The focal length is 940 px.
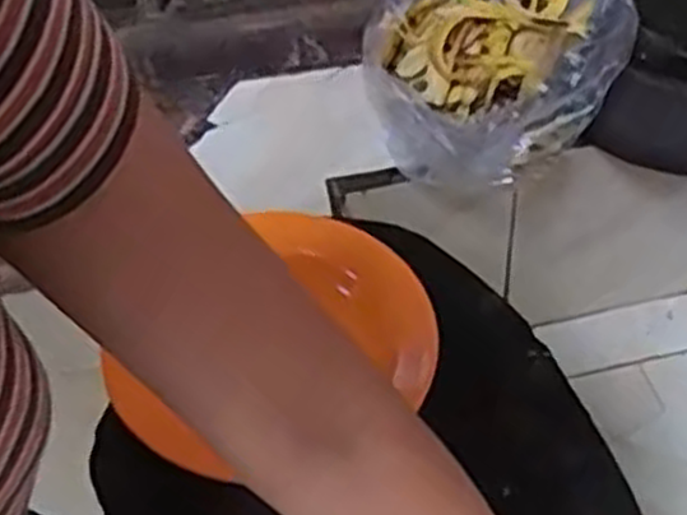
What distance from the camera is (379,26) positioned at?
0.776m

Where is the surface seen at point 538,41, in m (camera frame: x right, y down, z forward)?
(0.157, -0.173, 0.759)

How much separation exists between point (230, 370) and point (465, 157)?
0.426 m

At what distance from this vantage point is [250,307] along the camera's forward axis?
349 millimetres

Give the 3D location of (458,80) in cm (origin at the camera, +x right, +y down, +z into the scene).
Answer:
(9.2, -13.9, 75.7)

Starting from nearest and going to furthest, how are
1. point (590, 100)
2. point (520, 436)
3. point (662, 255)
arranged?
point (520, 436), point (590, 100), point (662, 255)

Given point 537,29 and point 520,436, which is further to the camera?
point 537,29

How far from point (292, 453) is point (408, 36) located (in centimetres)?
50.7

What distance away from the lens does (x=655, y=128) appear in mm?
763

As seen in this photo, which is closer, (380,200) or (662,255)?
(380,200)

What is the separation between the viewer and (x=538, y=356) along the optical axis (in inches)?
25.50

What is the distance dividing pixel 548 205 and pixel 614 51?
0.601 ft

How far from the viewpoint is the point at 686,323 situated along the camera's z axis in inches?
38.60

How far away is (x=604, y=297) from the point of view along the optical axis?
3.338ft

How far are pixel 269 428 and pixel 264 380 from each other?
0.066 feet

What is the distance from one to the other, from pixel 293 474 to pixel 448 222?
0.497m

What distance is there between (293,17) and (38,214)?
1.153 metres

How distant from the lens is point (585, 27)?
73.4 centimetres

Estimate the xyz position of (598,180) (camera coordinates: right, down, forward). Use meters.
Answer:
(0.228, -0.070, 0.827)

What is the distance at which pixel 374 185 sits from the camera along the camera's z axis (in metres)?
0.791

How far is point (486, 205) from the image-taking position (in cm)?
84.4

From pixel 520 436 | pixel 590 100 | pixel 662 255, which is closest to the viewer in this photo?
pixel 520 436
